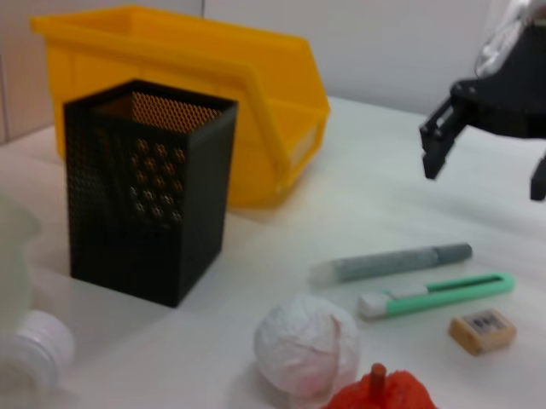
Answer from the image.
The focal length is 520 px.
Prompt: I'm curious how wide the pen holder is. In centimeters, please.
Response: Around 9.4cm, I'd say.

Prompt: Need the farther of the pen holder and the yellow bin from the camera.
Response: The yellow bin sits farther back.

